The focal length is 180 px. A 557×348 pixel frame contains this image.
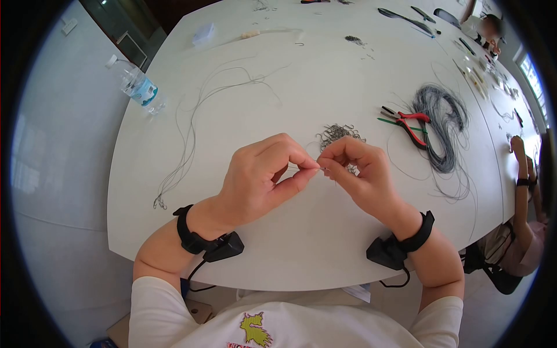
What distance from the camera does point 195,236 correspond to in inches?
7.71

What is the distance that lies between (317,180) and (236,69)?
1.011 ft

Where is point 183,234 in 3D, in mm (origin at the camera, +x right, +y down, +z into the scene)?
(-128, 79, 196)

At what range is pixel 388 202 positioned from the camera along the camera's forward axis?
0.180 meters

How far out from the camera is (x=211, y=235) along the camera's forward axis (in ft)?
0.647

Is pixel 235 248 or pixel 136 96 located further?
pixel 136 96

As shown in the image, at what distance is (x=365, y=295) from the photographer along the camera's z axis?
0.316 metres

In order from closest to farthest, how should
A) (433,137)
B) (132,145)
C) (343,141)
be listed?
1. (343,141)
2. (433,137)
3. (132,145)

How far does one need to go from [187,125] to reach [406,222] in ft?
1.411

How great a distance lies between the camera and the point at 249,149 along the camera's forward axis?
0.174 m

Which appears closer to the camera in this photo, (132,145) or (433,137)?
(433,137)

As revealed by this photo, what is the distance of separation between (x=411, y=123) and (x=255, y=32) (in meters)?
0.470

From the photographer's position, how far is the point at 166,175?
0.313m

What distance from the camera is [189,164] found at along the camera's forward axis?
313 mm

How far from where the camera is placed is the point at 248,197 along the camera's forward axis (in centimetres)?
16.8

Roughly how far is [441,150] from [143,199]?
0.653 metres

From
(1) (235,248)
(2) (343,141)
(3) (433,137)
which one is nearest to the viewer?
(2) (343,141)

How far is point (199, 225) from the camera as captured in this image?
0.194m

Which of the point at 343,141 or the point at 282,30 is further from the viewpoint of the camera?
the point at 282,30

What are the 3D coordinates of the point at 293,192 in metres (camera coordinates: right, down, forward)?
(0.011, 0.020, 0.184)

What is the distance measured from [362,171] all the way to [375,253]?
124 mm

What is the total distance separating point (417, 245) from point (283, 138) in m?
0.227

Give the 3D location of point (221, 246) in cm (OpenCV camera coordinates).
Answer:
(-9.0, 10.6, 23.3)
